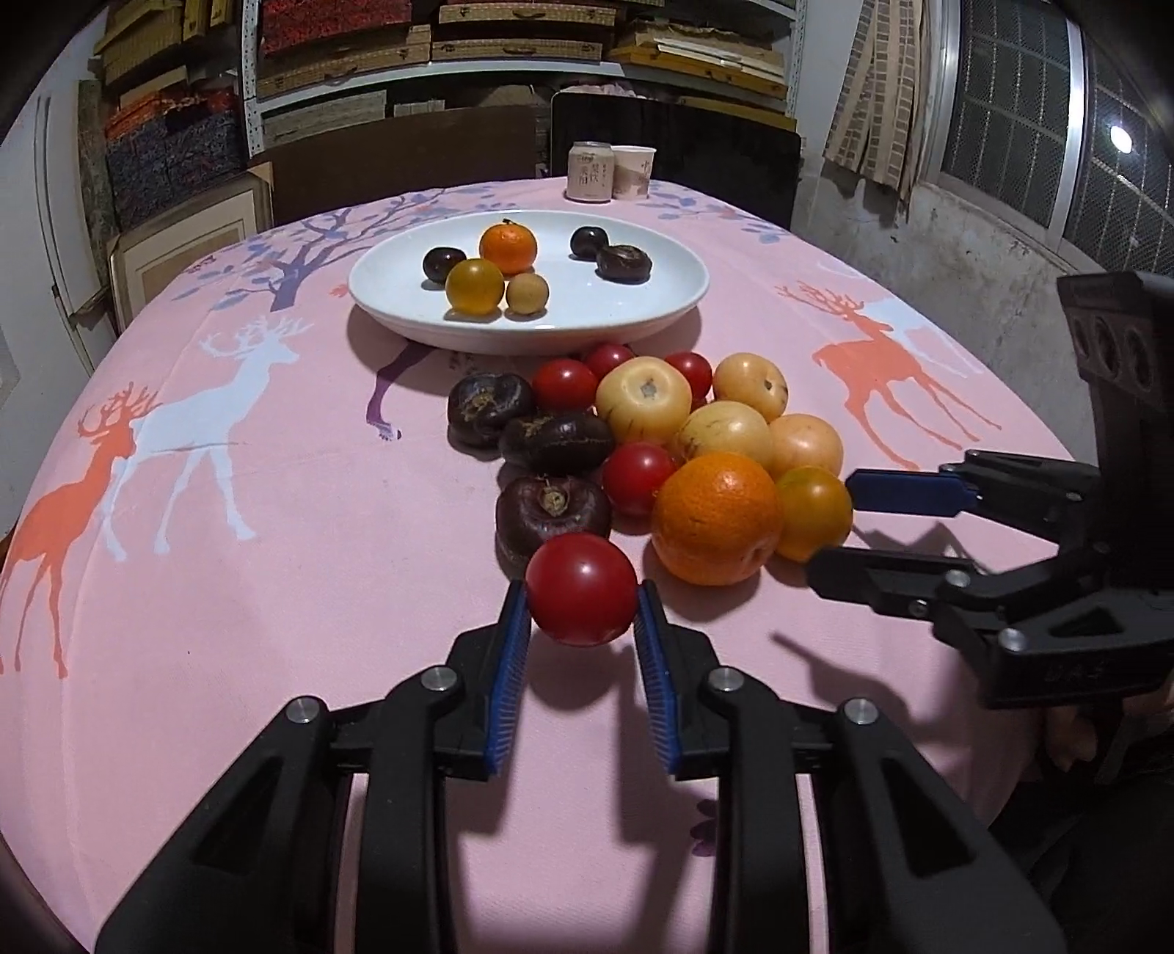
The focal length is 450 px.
17 millimeters of clearance, enough for the dark fruit at (483, 402)?
=> nope
Between the orange at (715, 514) and the white plate, which is further from where the shot was taken?
=> the white plate
Does the paper cup or the dark fruit at (483, 402) sit farther from the camera?
=> the paper cup
